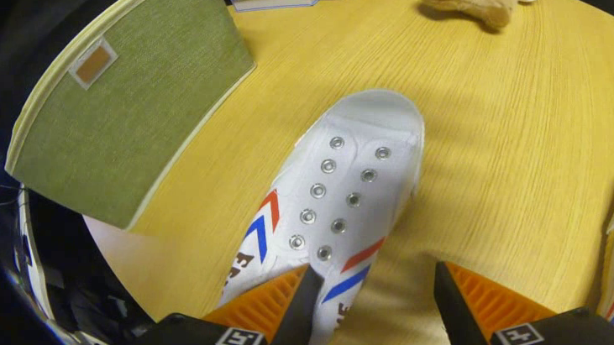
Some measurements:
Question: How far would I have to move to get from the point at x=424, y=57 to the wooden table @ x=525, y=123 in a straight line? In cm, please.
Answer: 13.1 cm

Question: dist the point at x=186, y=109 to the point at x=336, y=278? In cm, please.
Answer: 23.6 cm

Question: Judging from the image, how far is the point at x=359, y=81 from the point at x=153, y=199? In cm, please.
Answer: 25.9 cm

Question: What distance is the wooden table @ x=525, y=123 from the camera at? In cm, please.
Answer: 17.4 cm

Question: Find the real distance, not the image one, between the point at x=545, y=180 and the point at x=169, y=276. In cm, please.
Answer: 33.4 cm

